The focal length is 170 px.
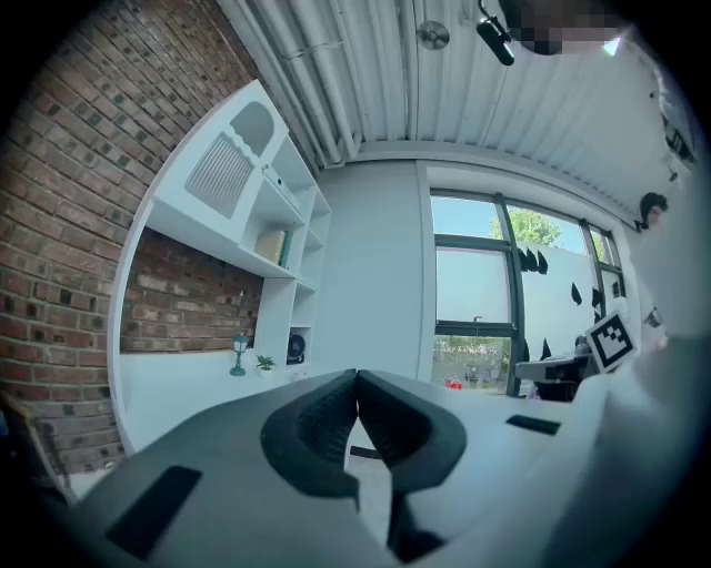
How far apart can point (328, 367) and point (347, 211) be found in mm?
1309

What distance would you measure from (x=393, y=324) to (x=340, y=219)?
1.02 m

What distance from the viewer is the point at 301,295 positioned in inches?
45.44

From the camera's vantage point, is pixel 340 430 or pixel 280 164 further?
pixel 280 164

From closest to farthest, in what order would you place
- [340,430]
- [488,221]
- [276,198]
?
[340,430] → [276,198] → [488,221]

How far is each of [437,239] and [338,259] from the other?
3.225 ft

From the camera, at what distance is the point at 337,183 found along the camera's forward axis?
1.61m

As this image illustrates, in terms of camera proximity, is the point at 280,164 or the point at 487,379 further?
the point at 487,379

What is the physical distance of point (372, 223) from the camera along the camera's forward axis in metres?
1.40

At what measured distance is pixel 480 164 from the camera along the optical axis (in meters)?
1.32

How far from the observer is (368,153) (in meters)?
1.50

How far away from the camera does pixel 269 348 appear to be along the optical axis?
2.719 feet

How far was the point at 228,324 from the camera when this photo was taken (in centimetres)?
78.0

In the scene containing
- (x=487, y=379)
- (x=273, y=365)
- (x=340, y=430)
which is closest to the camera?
(x=340, y=430)

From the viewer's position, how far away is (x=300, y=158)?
2.624 ft

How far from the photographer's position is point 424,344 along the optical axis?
3.603 feet

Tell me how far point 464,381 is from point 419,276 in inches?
43.06

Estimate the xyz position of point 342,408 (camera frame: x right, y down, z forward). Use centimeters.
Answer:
(-0.7, 7.3, 8.5)

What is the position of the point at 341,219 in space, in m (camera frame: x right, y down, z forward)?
(-0.125, -0.597, 1.463)

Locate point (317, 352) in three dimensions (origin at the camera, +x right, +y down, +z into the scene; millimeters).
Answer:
(-280, 497, 1165)

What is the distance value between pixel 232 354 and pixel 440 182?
2.38 metres

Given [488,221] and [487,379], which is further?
[488,221]

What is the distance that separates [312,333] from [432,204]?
1813 mm
